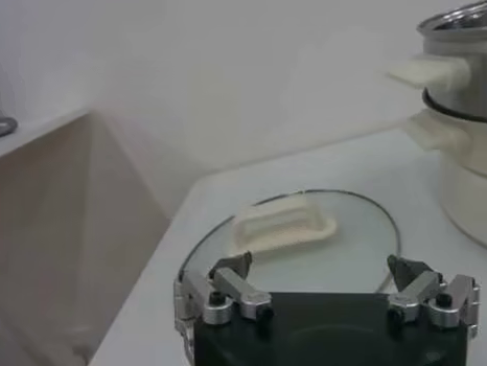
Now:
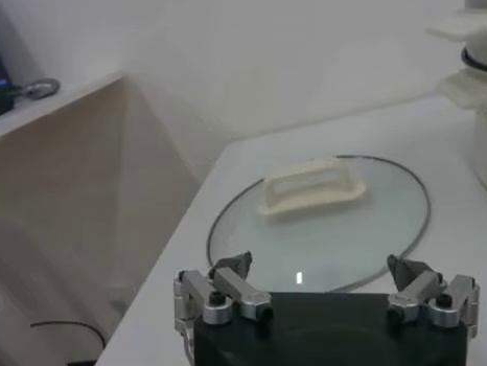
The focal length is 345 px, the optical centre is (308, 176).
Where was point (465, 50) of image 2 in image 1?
[426, 92]
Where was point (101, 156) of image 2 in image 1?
[64, 193]
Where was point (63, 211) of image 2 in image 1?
[20, 252]
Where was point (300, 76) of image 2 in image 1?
[270, 110]
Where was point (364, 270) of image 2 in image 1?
hidden
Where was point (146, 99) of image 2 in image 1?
[113, 134]
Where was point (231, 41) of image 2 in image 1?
[200, 76]
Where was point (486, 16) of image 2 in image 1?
[442, 64]
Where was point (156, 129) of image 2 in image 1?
[123, 164]
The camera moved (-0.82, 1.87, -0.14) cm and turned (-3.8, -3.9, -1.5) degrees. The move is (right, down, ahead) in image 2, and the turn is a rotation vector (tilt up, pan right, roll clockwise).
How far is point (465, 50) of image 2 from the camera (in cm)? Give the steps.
In image 1: (426, 92)
Lens distortion: small
Without the rotation = (426, 92) rotated by (3.8, 3.9, 1.5) degrees = (458, 68)
Parallax in y = 68 − 50 = 18 px
Pixels from centre = 68 − 176 = -108 px
Depth = (focal length × move down − pixels from centre × move ahead) / parallax = (345 × 1.87 − (-108) × (-0.14)) / 18 = (645.15 − 15.12) / 18 = 630.03 / 18 = 35.0 cm
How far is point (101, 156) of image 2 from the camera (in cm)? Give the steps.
In image 1: (64, 193)
Lens distortion: small
Without the rotation = (64, 193) rotated by (3.8, 3.9, 1.5) degrees = (98, 164)
Parallax in y = 164 − 156 = 8 px, too small to triangulate
Estimated depth ≈ 81.4 cm
